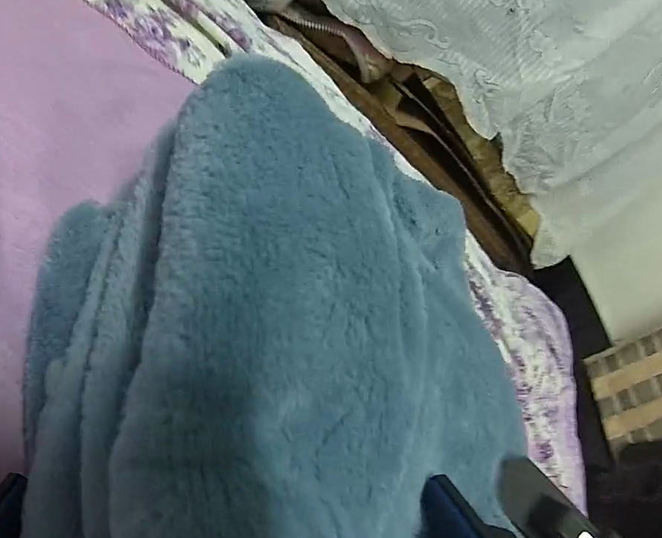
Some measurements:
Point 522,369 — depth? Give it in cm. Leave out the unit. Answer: 49.2
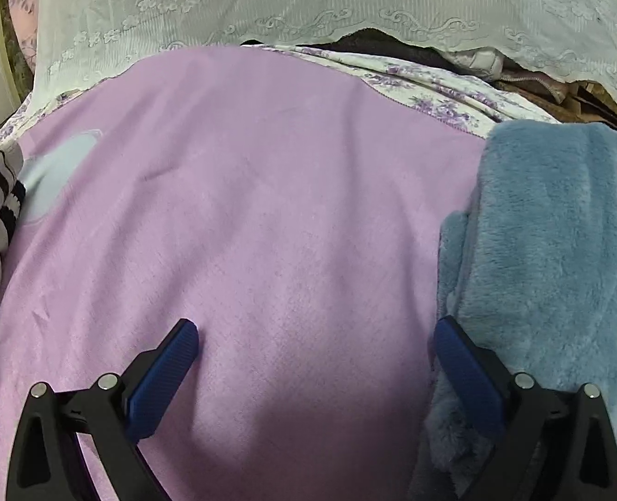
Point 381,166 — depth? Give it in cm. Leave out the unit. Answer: 20.2
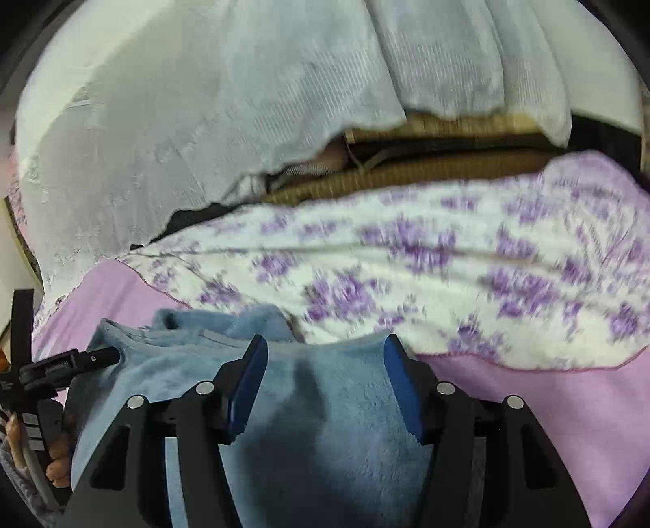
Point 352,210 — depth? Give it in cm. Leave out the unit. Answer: 29.5
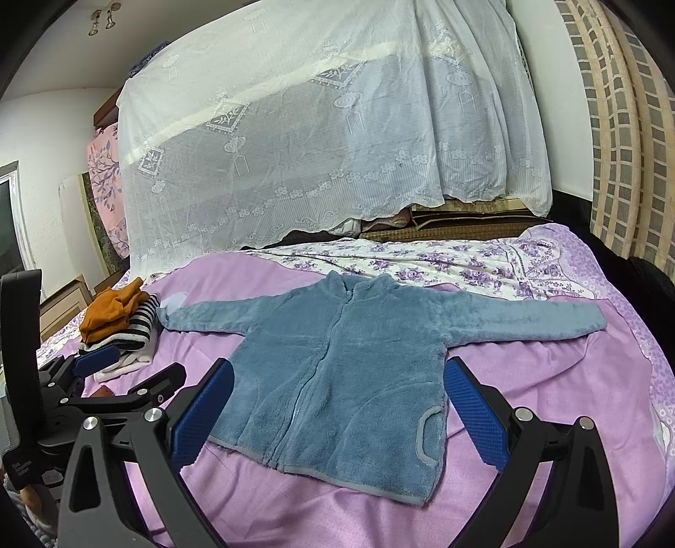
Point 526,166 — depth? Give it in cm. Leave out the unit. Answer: 66.4
